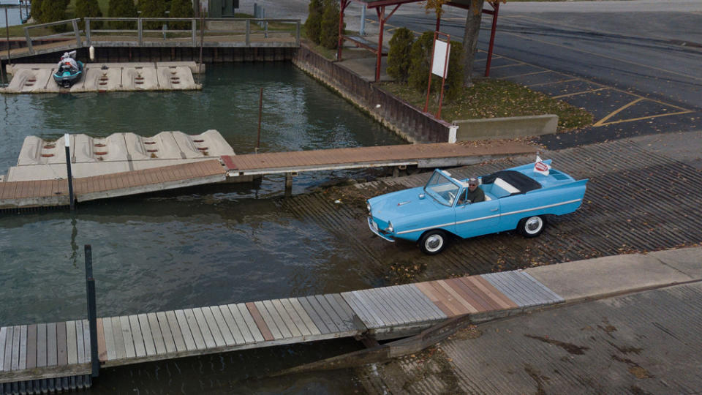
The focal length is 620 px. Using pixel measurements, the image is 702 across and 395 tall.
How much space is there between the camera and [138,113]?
85.6ft

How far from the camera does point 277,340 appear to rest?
34.0 ft

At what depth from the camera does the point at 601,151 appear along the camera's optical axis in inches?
737

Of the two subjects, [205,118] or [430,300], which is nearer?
[430,300]

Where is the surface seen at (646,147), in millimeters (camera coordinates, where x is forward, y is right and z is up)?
(18625, 8889, 1509)

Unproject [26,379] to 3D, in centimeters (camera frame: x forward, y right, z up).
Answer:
(938, -492, -276)

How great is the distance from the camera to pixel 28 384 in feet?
31.4

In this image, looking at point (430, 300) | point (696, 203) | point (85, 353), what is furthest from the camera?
point (696, 203)

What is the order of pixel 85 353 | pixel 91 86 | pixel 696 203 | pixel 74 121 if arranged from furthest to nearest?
1. pixel 91 86
2. pixel 74 121
3. pixel 696 203
4. pixel 85 353

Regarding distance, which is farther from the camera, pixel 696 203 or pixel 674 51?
pixel 674 51

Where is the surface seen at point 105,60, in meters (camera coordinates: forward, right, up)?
(33.72, -13.38, 7.48)

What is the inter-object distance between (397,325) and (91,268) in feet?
16.9

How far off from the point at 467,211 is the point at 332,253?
332 cm

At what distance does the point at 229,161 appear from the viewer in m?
17.8

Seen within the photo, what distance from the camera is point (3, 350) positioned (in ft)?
31.9

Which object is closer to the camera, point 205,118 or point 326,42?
point 205,118

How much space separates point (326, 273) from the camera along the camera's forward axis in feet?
45.0

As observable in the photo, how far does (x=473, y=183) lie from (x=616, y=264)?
3.38 metres

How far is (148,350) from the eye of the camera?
32.6 ft

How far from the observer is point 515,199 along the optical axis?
13.9 meters

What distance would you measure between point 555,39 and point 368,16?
14.8m

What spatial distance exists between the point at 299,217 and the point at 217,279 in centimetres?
388

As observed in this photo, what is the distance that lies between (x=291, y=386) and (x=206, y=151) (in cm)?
1153
